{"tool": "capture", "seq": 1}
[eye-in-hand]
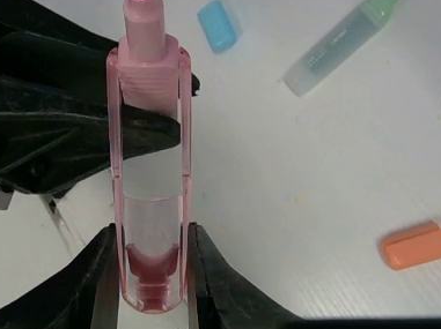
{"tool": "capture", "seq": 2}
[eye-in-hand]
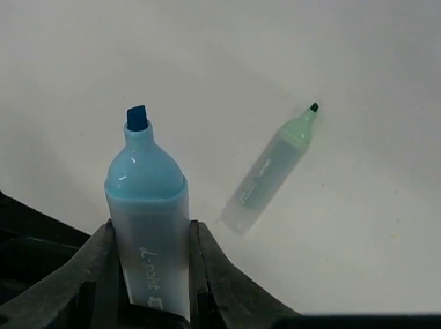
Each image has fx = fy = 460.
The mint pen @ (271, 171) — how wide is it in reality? 2.4 centimetres.
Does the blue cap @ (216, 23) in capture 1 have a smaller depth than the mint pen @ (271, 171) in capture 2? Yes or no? No.
